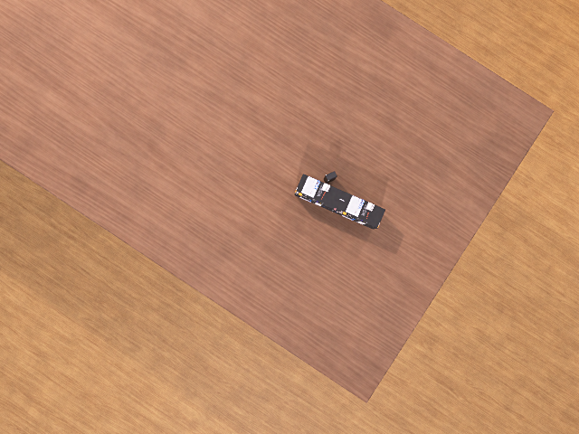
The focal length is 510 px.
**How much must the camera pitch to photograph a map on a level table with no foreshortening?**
~3°

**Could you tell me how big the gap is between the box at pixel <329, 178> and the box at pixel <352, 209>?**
~0.2 inches

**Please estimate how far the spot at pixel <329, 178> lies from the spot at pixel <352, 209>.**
~2.3 inches

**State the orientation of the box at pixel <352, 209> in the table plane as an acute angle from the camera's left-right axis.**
~24°

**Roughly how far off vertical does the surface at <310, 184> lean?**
~90°

